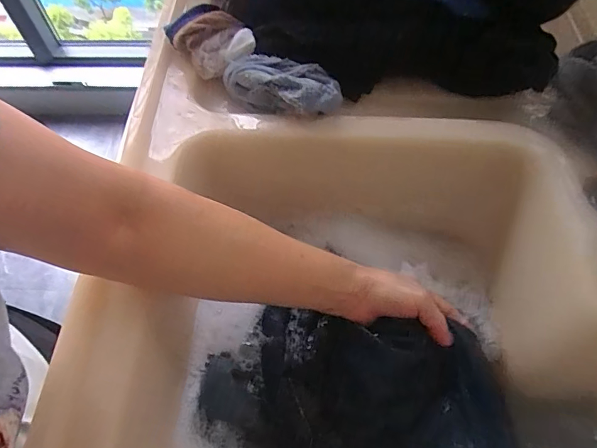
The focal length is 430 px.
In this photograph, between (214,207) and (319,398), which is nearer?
(214,207)

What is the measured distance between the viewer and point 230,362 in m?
0.419

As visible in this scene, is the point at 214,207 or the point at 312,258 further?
the point at 312,258

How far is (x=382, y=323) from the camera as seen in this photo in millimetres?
403

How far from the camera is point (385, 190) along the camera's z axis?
19.07 inches

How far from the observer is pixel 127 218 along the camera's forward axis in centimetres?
28.6

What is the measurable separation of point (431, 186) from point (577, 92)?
203mm

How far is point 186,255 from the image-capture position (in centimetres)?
32.1

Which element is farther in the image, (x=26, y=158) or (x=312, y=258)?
(x=312, y=258)

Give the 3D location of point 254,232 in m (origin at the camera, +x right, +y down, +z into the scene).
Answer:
(-0.036, 0.007, 0.347)

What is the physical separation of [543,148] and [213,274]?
0.349 meters

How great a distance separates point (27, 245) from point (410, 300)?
0.306m

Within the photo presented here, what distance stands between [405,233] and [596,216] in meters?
0.188

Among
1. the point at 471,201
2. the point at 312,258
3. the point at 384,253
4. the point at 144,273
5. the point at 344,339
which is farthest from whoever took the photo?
the point at 384,253

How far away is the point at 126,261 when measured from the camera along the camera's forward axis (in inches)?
11.66

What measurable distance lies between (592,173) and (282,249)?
0.319m

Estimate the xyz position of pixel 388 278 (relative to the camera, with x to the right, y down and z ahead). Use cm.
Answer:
(8.3, 5.1, 40.1)

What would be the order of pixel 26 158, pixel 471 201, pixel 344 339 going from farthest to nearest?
pixel 471 201 > pixel 344 339 > pixel 26 158

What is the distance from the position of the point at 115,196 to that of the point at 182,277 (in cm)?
8.3

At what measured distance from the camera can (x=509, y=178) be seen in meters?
0.439

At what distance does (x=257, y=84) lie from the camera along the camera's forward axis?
435mm

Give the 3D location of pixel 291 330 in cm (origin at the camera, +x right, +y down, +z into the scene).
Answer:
(-0.7, 10.5, 42.9)

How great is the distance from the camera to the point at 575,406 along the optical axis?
41.2cm
